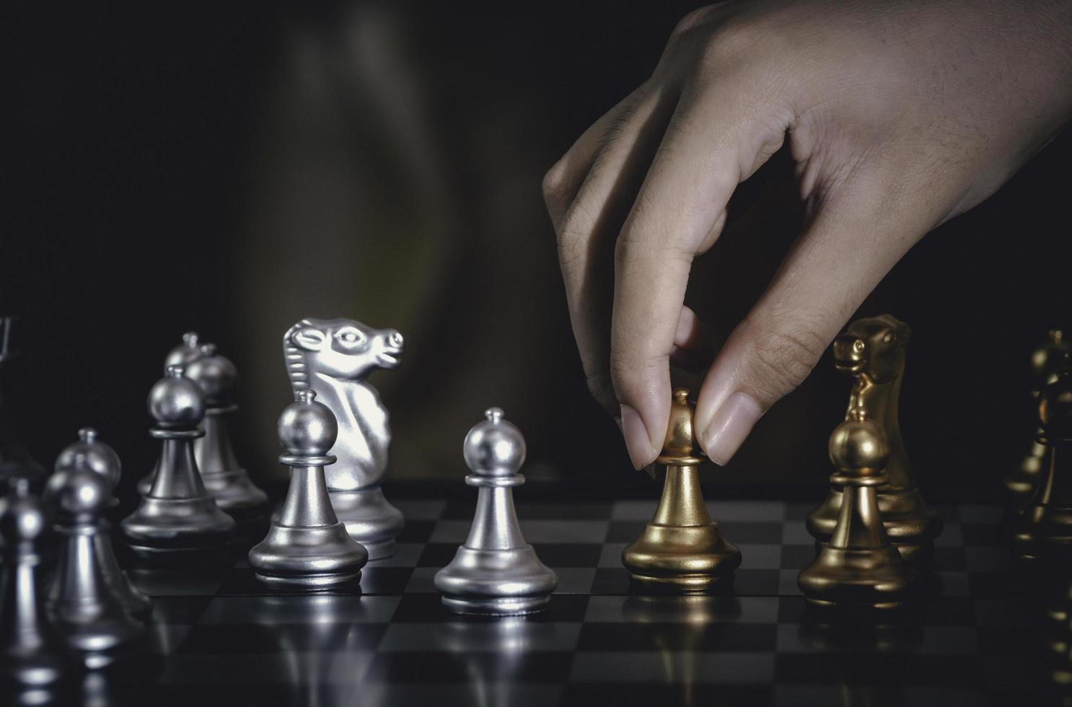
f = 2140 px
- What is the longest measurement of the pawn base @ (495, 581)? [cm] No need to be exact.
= 2
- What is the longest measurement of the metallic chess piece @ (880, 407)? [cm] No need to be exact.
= 5
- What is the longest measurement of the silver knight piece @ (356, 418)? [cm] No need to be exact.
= 5
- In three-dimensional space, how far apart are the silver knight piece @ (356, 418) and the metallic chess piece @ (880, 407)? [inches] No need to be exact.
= 4
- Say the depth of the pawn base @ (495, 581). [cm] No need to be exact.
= 37
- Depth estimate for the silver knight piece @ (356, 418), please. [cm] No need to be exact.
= 42
